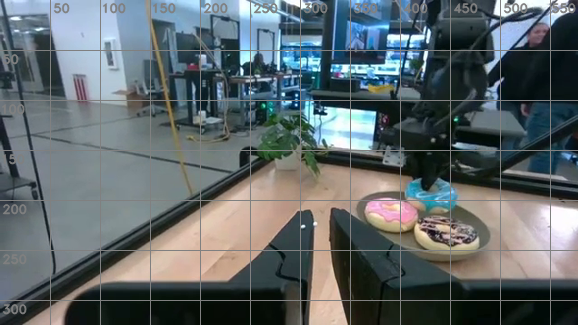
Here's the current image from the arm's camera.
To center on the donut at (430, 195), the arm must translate right.
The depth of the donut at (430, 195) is 46.9cm.
